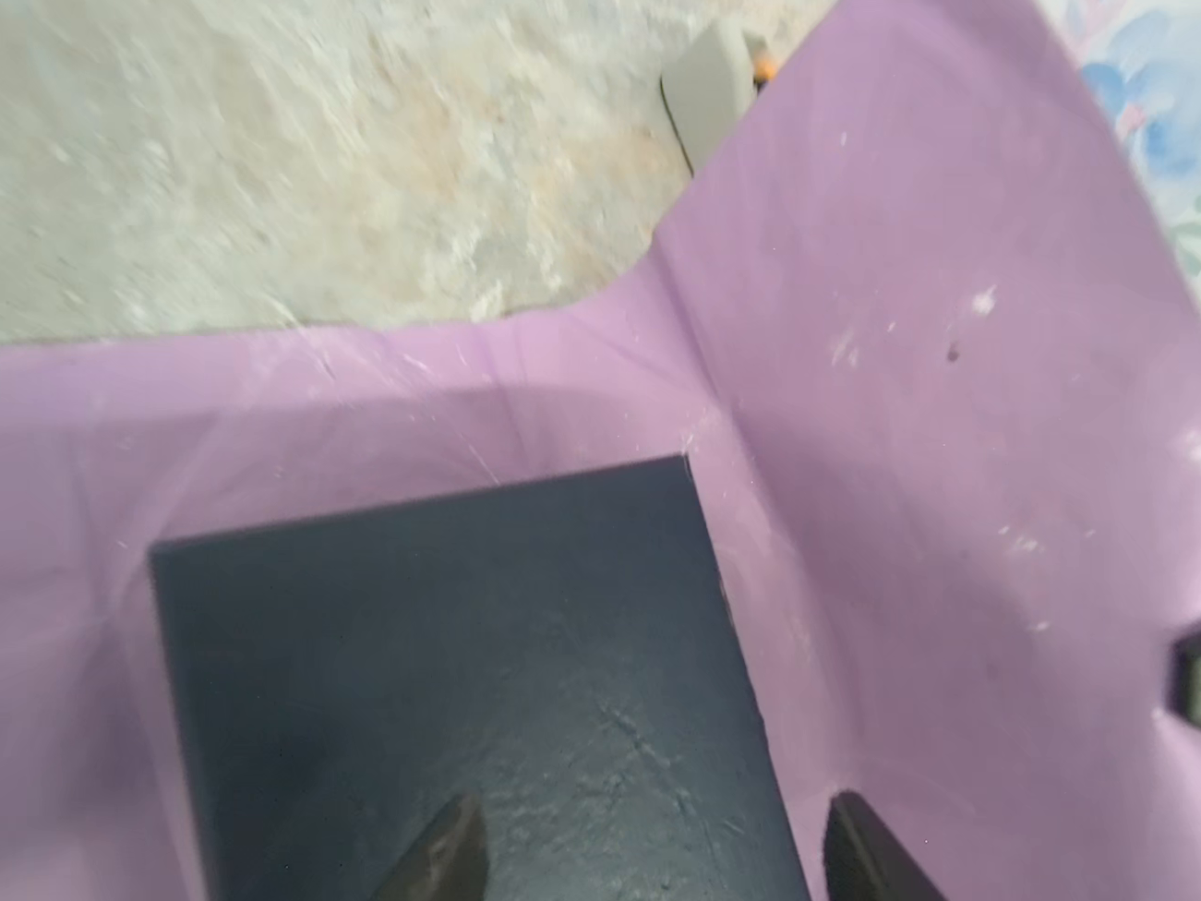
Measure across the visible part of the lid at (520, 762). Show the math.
Actual span ≈ 13.1 cm
Edges: (194, 818), (761, 721)
Span in the image = √((761 - 194)² + (818 - 721)²) = 575 px
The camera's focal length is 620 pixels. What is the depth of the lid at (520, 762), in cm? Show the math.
Distance from the camera = focal length · actual span / span in the image = 620 · 13.1 / 575 = 14.1 cm
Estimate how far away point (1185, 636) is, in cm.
13.2
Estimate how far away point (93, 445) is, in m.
0.169
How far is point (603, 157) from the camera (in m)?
0.322
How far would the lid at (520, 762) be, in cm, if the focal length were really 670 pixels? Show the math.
Distance from the camera = focal length · actual span / span in the image = 670 · 13.1 / 575 = 15.3 cm
